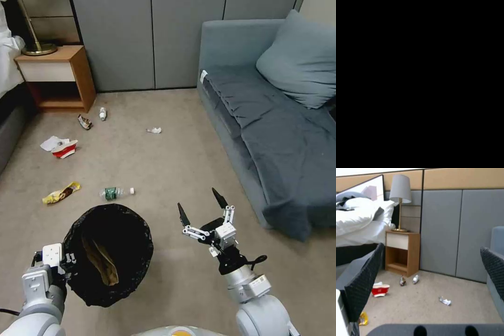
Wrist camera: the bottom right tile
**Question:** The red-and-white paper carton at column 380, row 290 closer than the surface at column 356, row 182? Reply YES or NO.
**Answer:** YES.

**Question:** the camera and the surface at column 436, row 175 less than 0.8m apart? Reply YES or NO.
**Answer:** NO.

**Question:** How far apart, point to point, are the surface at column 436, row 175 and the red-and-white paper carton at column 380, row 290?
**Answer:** Roughly 1.32m.

